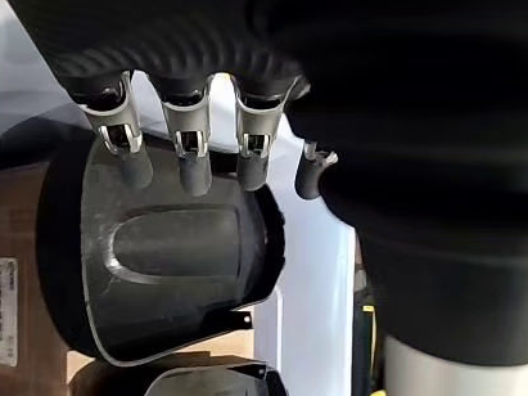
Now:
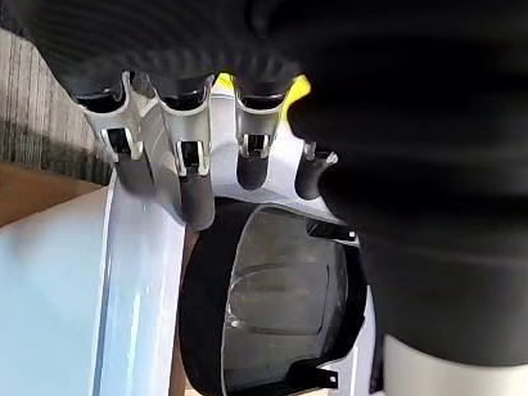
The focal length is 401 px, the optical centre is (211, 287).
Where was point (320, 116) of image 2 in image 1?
on the gripper
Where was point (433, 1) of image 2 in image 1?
on the gripper
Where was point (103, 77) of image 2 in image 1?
on the gripper
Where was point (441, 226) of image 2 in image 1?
on the gripper
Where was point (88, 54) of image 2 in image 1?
on the gripper
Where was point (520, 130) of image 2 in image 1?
on the gripper
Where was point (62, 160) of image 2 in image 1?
out of view
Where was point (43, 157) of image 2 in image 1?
out of view
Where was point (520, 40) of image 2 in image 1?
on the gripper
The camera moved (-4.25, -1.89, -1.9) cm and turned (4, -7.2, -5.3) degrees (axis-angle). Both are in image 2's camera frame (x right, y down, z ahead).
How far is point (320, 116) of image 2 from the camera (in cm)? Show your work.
In image 1: it moves with the camera, so can't triangulate
Estimated depth ≈ 6.0 cm
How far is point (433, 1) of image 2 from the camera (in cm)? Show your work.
In image 1: it moves with the camera, so can't triangulate
Estimated depth ≈ 4.2 cm
